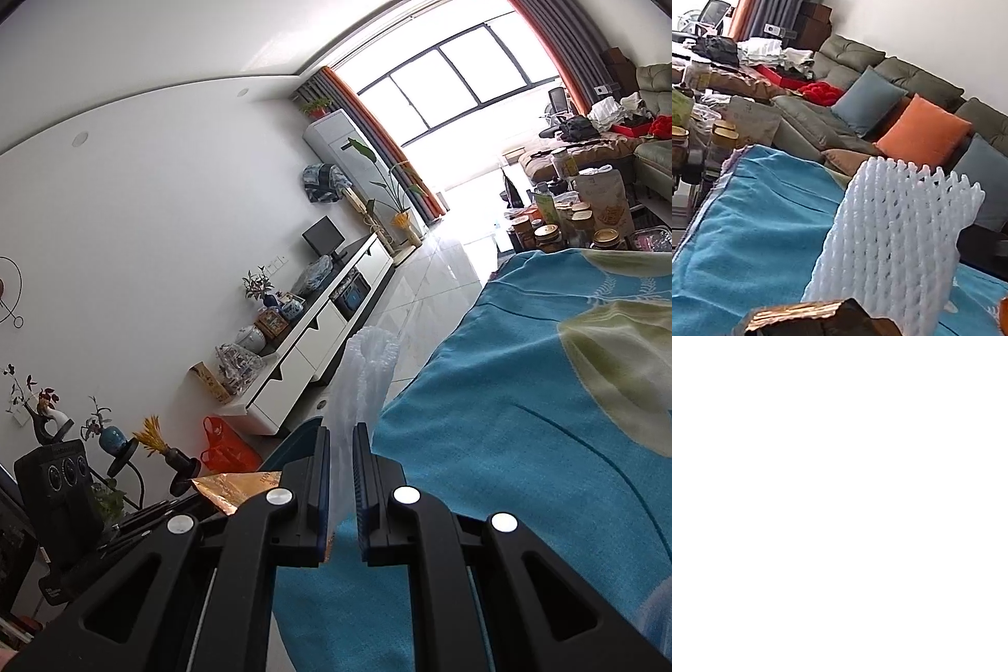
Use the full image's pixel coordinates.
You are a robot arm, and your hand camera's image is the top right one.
**Question:** is the blue cloth at x=729, y=239 closer than 0.2 meters to the camera
**Answer:** Nope.

**Question:** Tell me the distance between the sofa at x=999, y=132 and the blue cloth at x=729, y=239. Round it.
**Answer:** About 1.9 meters.

**Question:** am i right that the sofa at x=999, y=132 is further from camera than the point at x=767, y=279
**Answer:** Yep.

**Question:** Compute the norm of the vector from the point at x=875, y=101 to the point at x=696, y=281. Round it.
**Answer:** About 2.2 meters.

**Question:** How far off is the point at x=796, y=145 from the point at x=1003, y=218? Round it.
**Answer:** About 1.1 meters.

**Question:** Need depth of the point at x=704, y=92 from the camera. Round it.
**Answer:** About 1.8 meters.

